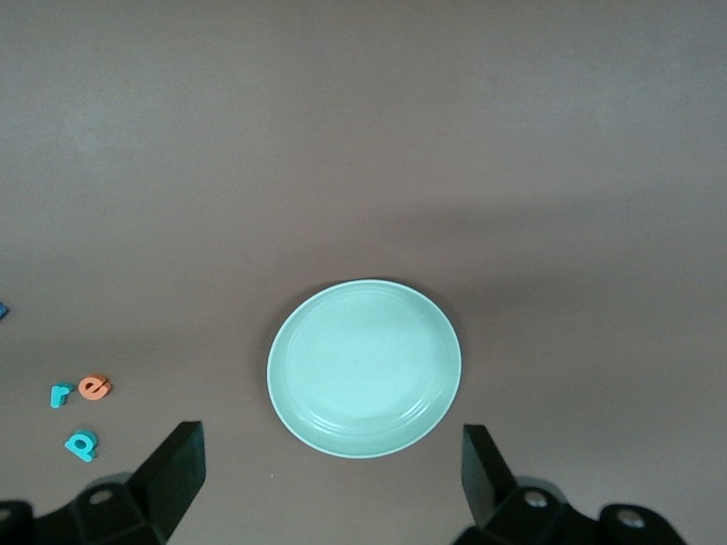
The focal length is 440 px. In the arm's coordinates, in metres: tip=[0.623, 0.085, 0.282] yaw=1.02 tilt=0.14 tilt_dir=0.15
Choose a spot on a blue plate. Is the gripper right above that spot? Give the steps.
Blue plate: pixel (365, 363)
Spot straight below the gripper: (326, 271)
Offset right in the picture ≈ 0.037 m
Offset up in the picture ≈ -0.102 m
Picture right, in the arm's axes = (cos(yaw), sin(yaw)) = (cos(1.02), sin(1.02)) = (0.523, 0.852)
Picture up, in the arm's axes = (-sin(yaw), cos(yaw)) = (-0.852, 0.523)
Move = offset right · picture right + offset up · picture up = 0.037 · (0.523, 0.852) + (-0.102) · (-0.852, 0.523) = (0.106, -0.022) m
Target = tip + move = (0.623, 0.085) + (0.106, -0.022) = (0.729, 0.063) m
Distance to move = √(0.106² + (-0.022)²) = 0.108 m
Lined up (within 0.02 m)? 0.108 ≥ 0.02, so no
